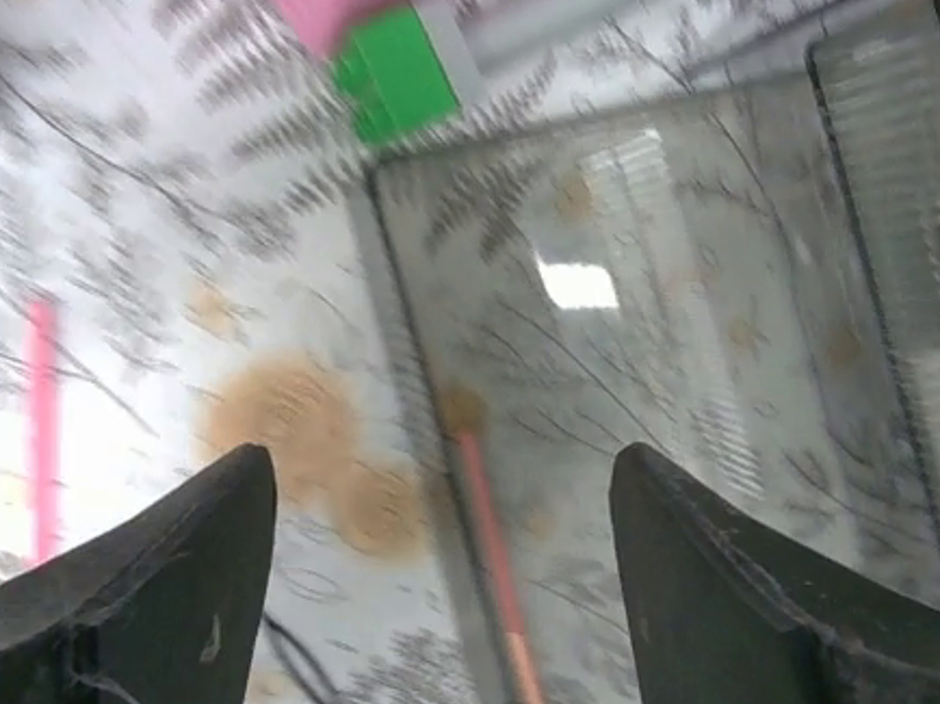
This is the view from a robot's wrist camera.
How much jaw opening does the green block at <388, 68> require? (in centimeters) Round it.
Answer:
3 centimeters
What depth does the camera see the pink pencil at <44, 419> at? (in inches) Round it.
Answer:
11 inches
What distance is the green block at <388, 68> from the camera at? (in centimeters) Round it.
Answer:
26 centimeters
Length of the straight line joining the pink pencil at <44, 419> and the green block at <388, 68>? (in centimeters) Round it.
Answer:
14 centimeters
